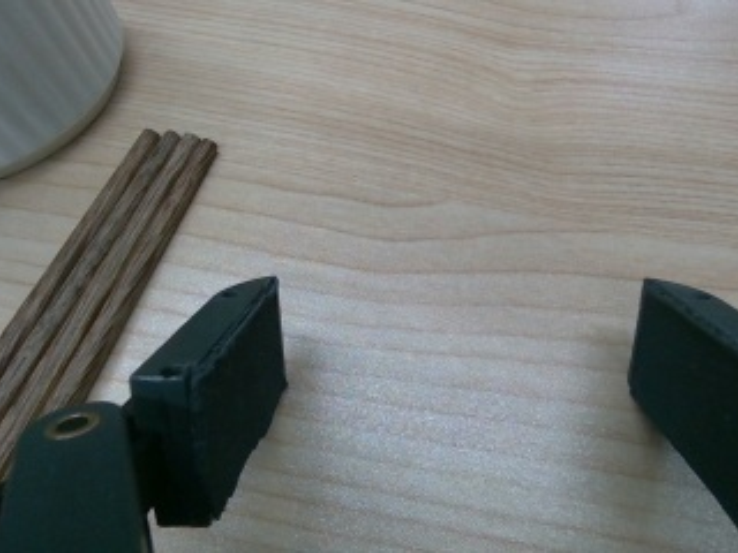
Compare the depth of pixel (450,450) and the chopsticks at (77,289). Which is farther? the chopsticks at (77,289)
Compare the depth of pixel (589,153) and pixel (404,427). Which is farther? pixel (589,153)
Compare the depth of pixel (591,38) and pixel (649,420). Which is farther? pixel (591,38)
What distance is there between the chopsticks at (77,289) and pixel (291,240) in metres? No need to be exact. 0.05m
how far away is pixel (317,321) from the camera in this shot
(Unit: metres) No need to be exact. 0.11m
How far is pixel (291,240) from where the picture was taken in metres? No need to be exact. 0.12m
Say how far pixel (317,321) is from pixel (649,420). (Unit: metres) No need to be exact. 0.07m
